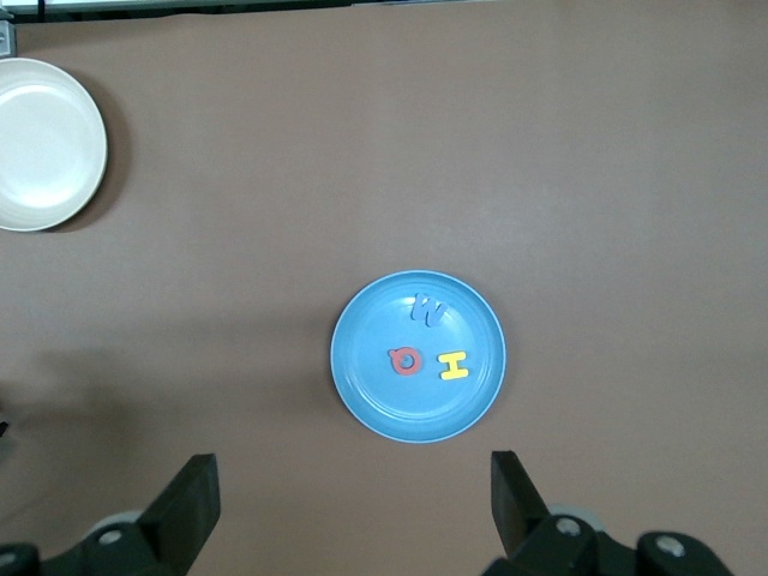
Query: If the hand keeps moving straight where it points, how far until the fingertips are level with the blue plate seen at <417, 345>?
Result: 37.5 cm.
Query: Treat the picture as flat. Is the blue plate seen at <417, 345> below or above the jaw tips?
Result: Above.
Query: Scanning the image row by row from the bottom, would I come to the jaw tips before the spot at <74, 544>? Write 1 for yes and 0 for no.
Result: 0.
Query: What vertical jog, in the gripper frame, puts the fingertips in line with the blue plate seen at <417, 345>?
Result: Down: 4.8 cm.
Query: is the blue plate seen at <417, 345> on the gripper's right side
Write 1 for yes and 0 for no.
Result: 1
